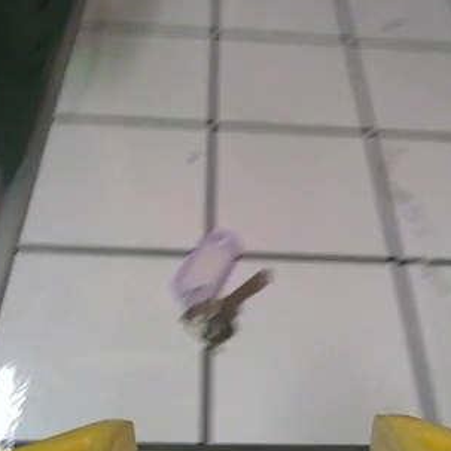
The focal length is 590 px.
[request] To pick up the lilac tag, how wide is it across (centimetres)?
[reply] Somewhere near 2.4 cm.
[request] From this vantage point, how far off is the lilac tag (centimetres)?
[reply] Roughly 29.7 cm from the viewpoint.
